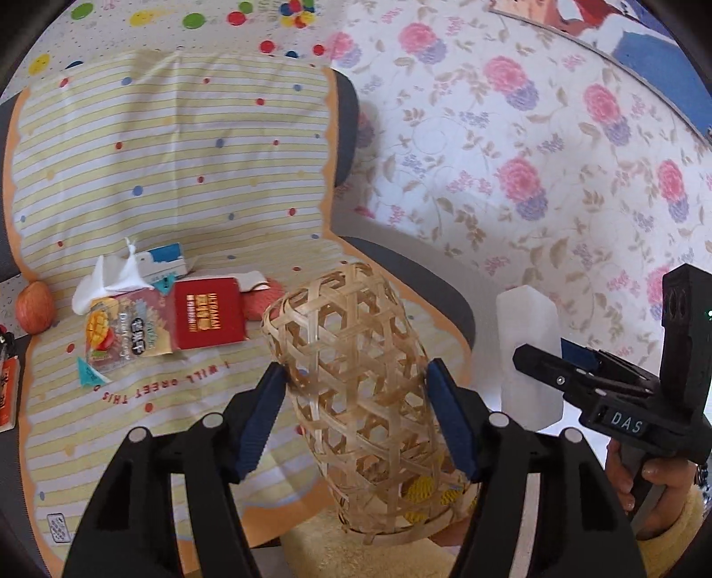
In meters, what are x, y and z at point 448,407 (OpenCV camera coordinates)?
(0.033, 0.038, 0.087)

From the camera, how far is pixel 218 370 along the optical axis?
231mm

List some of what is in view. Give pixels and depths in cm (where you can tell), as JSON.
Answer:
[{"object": "mango snack bag", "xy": [120, 333], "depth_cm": 20.7}, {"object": "red box", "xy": [207, 318], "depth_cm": 25.6}, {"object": "apple", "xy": [35, 307]}, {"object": "white tissue", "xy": [111, 277]}, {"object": "striped yellow cloth", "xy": [177, 155], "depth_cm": 27.4}, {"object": "blue-white carton", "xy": [162, 262], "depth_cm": 26.1}]

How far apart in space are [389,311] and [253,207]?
1.265 feet

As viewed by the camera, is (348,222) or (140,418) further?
(348,222)

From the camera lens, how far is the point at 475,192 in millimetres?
599

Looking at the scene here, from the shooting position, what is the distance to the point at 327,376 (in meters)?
0.107

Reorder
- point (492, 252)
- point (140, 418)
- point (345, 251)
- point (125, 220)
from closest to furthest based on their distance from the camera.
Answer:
point (140, 418) → point (125, 220) → point (345, 251) → point (492, 252)

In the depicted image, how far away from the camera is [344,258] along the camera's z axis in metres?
0.473

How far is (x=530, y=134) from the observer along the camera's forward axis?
45.4 centimetres

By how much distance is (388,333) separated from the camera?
0.111 meters

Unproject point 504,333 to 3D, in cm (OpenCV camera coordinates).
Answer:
(10.4, 2.3, 17.1)

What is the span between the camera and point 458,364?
1.100 feet

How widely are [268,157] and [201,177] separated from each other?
0.388 feet

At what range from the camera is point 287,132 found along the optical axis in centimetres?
38.8

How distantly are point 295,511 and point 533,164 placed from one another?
0.746m

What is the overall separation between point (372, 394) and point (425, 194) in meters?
0.676

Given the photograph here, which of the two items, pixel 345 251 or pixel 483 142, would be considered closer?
pixel 345 251
